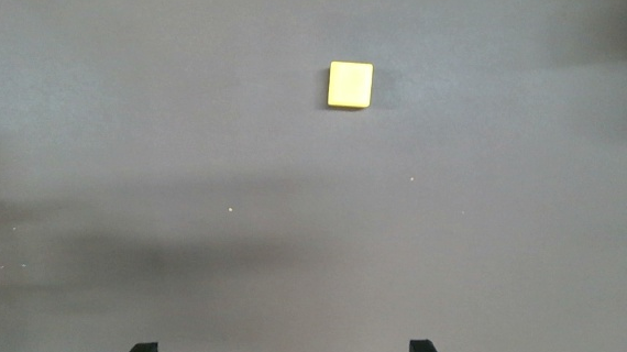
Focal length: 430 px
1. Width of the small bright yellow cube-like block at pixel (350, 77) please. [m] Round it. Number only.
0.05
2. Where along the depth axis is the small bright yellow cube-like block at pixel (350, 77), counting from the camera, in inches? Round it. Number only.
20
